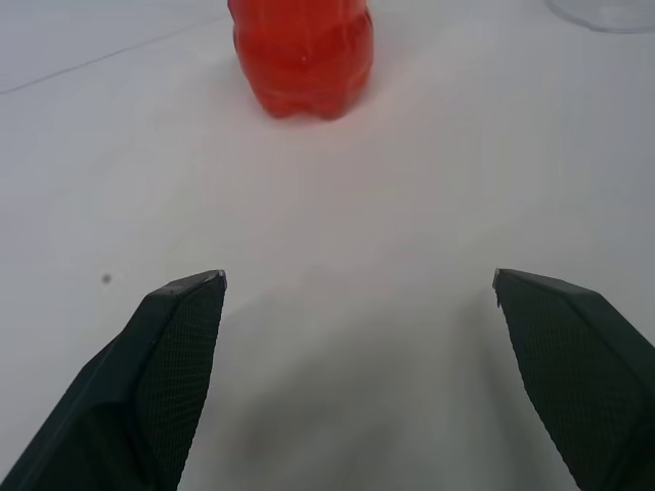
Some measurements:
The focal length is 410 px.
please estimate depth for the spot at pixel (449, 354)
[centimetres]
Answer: Roughly 10.8cm from the viewpoint.
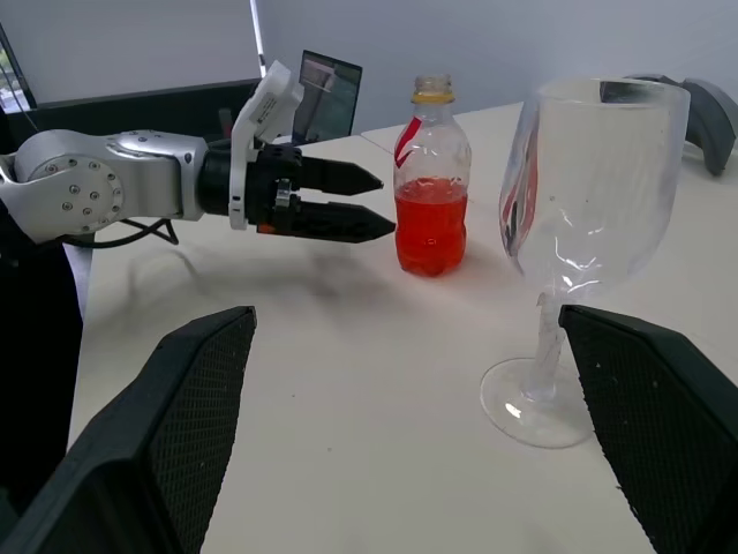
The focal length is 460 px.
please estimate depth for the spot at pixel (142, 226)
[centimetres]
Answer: Roughly 46.5cm from the viewpoint.
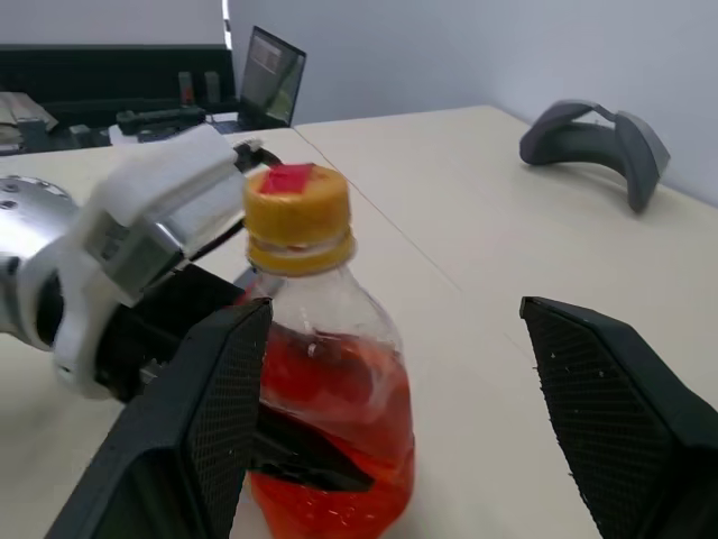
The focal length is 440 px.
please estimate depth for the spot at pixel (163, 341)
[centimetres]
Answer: Roughly 16.0cm from the viewpoint.
